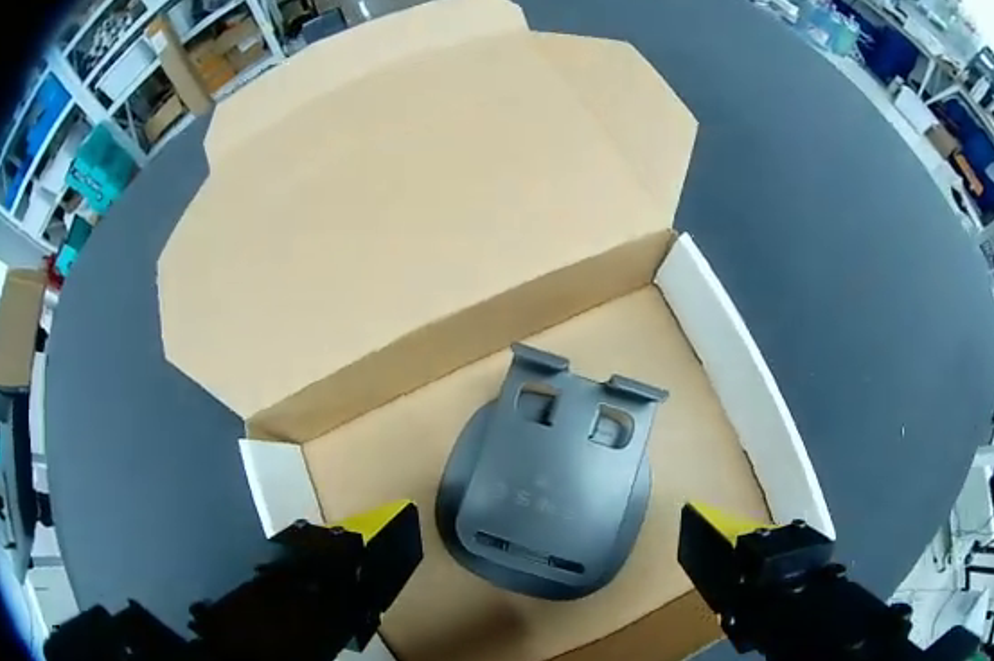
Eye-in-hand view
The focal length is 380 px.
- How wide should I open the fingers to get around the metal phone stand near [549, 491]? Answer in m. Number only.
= 0.083
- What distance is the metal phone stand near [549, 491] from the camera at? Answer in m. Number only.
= 0.128
